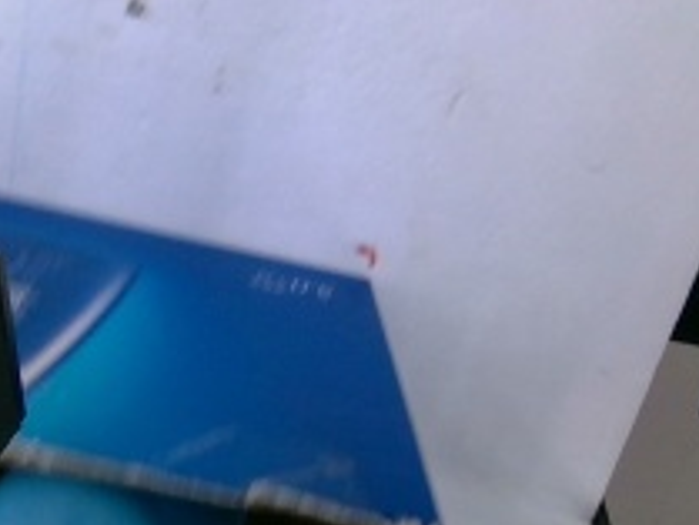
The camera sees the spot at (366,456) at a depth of 18 cm.
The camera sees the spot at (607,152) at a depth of 31 cm.
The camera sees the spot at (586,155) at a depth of 31 cm.
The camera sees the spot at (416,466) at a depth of 18 cm.
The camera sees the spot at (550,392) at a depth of 35 cm.
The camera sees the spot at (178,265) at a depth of 27 cm.
